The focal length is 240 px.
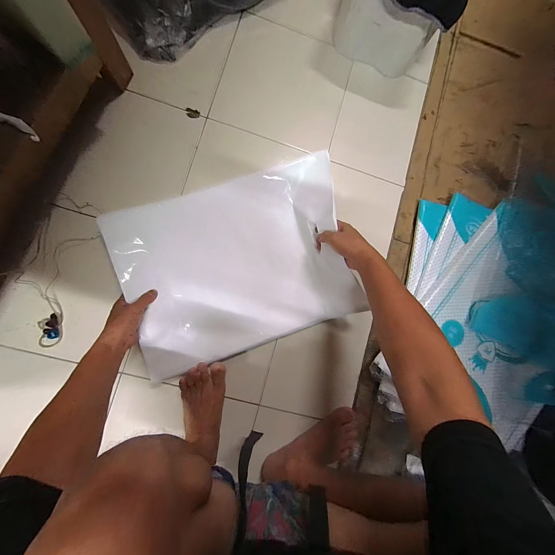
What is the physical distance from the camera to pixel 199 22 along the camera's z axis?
53.8 centimetres

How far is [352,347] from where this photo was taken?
0.563 m

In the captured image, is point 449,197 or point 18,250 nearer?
point 18,250

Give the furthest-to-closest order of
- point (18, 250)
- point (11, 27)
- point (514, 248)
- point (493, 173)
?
1. point (493, 173)
2. point (514, 248)
3. point (18, 250)
4. point (11, 27)

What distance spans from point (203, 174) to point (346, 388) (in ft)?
1.941

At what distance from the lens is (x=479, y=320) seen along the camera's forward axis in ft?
1.747

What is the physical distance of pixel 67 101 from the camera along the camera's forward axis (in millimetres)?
414

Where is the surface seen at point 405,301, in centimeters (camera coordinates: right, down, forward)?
(17.9, 3.3, 34.1)

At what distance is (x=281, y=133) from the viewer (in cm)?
57.6

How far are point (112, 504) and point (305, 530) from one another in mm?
290

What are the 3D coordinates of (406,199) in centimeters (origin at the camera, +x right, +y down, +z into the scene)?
(32.0, -19.4, 60.4)

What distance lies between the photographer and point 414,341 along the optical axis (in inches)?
12.11

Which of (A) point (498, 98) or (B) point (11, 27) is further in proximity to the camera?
(A) point (498, 98)

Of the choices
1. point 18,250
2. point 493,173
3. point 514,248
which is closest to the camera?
point 18,250

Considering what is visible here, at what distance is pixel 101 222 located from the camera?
0.475 m

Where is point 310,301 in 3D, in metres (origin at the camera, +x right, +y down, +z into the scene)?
(0.075, 0.055, 0.550)

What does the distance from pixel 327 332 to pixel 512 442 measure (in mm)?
446

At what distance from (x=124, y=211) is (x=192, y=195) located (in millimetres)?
134

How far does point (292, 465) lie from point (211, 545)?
286 mm

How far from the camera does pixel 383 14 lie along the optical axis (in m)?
0.492

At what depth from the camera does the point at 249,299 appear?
1.822 ft

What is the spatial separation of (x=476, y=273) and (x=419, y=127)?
39.0 cm

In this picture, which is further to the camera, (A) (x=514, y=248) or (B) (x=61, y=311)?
(A) (x=514, y=248)
